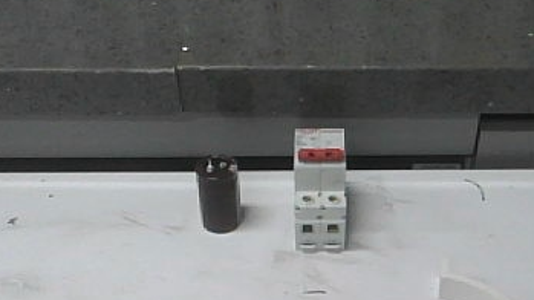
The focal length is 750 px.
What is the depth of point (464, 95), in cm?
54.9
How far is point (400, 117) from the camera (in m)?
0.583
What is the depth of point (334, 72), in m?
0.541
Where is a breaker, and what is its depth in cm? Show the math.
Location: (319, 146)
Endpoints: (320, 129), (320, 250)
Span in pixels = 250 - 129 = 121 px
Real span ≈ 8.5 cm
Distance from the camera = focal length * real span / span in pixels = 750 * 8.5 / 121 = 52.7 cm
